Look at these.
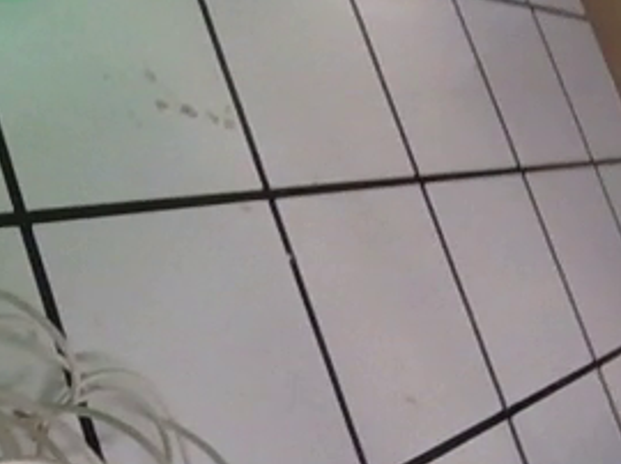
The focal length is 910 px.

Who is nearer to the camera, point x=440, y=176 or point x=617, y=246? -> point x=440, y=176
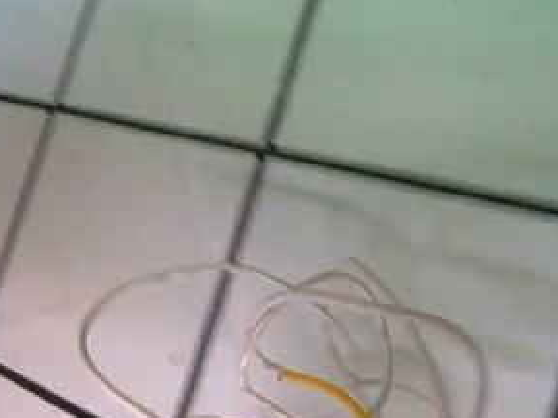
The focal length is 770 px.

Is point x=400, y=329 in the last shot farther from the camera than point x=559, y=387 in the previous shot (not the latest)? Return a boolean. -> false
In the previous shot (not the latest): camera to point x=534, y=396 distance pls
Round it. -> 0.39 m
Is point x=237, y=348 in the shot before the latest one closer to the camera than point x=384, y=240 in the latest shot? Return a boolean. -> false
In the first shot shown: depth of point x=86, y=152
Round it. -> 0.25 m
